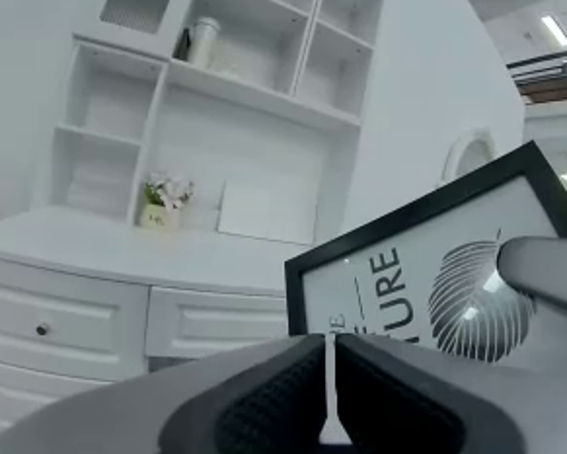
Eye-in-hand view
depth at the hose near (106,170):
hose not visible
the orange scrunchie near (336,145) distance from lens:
not in view
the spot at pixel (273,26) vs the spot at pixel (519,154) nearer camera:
the spot at pixel (519,154)
